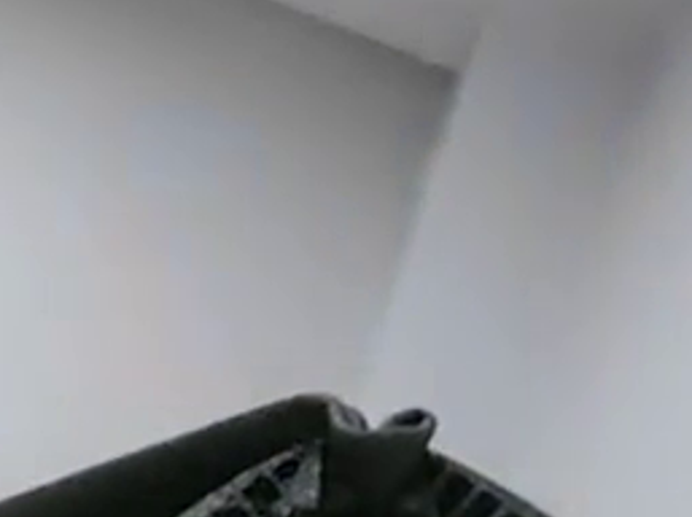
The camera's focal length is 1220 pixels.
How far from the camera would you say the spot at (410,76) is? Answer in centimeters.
about 149.9 cm
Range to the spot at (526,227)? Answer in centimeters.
about 124.1 cm
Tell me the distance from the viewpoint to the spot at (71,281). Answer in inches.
about 53.0 in
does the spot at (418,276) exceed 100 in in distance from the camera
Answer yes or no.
no
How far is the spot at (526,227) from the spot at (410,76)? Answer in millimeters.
about 339 mm
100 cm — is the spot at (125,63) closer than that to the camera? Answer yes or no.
no
